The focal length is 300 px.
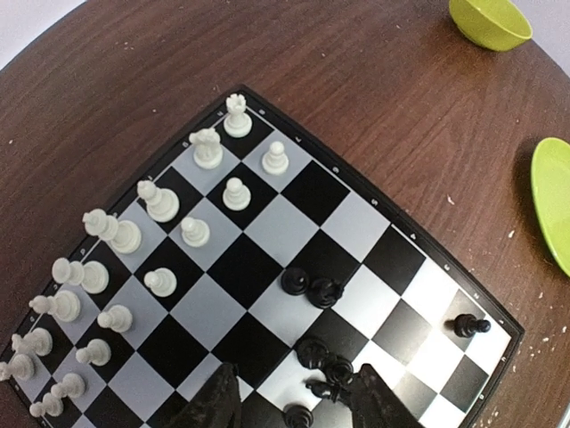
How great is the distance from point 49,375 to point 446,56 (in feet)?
1.438

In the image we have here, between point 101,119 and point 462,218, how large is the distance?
0.970ft

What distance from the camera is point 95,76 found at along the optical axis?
209mm

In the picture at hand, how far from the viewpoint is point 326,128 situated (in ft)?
0.698

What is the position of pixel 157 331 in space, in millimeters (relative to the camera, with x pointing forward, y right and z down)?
(150, -76, 61)

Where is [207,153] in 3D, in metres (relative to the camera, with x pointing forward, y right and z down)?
(0.166, -0.050, -0.040)

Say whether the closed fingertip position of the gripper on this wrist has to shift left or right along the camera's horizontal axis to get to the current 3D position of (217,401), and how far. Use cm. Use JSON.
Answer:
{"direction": "left", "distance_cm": 2.1}

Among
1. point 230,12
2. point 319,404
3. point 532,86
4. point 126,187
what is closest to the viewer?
point 319,404

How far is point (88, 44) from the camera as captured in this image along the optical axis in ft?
0.722

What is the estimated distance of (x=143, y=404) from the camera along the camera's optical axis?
0.137 m

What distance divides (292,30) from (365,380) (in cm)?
27.7

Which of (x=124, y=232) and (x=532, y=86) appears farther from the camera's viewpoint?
(x=532, y=86)

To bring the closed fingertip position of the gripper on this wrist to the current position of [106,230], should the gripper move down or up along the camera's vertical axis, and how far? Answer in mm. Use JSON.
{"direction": "up", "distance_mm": 49}

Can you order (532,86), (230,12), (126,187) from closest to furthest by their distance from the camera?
(126,187), (230,12), (532,86)

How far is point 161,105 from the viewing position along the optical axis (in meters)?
0.206

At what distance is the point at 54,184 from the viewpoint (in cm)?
18.1

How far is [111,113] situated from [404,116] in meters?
0.238

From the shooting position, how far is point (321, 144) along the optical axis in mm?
190

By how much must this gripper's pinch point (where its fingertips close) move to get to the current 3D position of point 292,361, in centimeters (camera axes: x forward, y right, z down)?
(6.0, -0.1, 2.3)

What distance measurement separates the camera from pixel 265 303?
161 mm

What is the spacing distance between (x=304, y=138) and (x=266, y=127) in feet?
0.084

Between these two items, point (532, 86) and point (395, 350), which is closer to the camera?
point (395, 350)

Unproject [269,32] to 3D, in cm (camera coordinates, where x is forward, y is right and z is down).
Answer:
(23.7, -2.2, -17.3)

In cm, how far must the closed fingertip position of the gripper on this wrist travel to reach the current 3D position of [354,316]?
7.8

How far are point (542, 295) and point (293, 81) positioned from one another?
284mm

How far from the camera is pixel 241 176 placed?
0.179 metres

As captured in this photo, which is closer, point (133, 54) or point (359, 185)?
point (359, 185)
